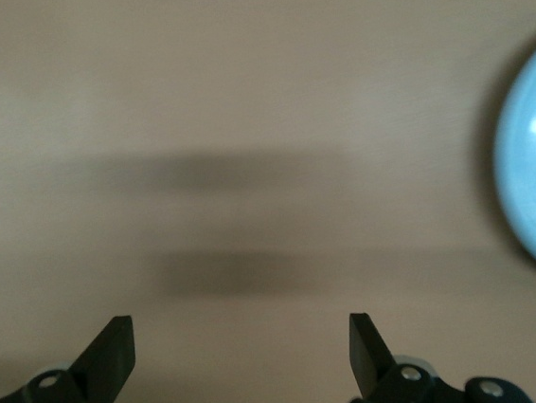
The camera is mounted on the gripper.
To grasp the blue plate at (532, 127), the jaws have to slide right.
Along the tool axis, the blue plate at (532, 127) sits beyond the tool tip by 85 millimeters.
